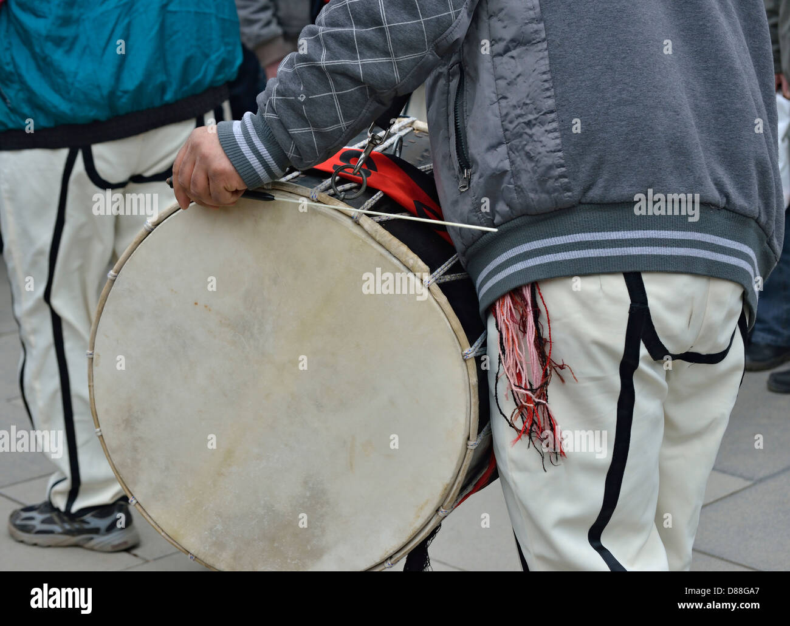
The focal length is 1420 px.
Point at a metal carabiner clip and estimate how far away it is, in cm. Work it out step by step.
Position in the image: (360, 163)
Edges: (339, 198), (390, 126)
Apparent span = sqrt((390 - 339)^2 + (198 - 126)^2) = 88 px
Physical span ≈ 12.3 cm
Depth = focal length * physical span / apparent span = 1420 * 12.3 / 88 = 198.5 cm
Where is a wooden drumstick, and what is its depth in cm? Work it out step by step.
Position in the image: (358, 210)
Edges: (166, 182), (496, 229)
Apparent span = sqrt((496 - 166)^2 + (229 - 182)^2) = 333 px
Physical span ≈ 46.1 cm
Depth = focal length * physical span / apparent span = 1420 * 46.1 / 333 = 196.6 cm
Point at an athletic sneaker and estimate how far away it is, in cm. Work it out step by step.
Position in the image: (76, 526)
Edges: (8, 523), (136, 530)
Apparent span = sqrt((136 - 8)^2 + (530 - 523)^2) = 128 px
Physical span ≈ 25.7 cm
Depth = focal length * physical span / apparent span = 1420 * 25.7 / 128 = 285.1 cm
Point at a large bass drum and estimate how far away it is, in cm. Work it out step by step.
Position in the image: (294, 378)
Edges: (92, 384), (480, 372)
Apparent span = sqrt((480 - 92)^2 + (384 - 372)^2) = 388 px
Physical span ≈ 55.0 cm
Depth = focal length * physical span / apparent span = 1420 * 55.0 / 388 = 201.3 cm
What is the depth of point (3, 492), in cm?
311.2
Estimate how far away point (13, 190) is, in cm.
267.0
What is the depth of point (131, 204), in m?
2.764
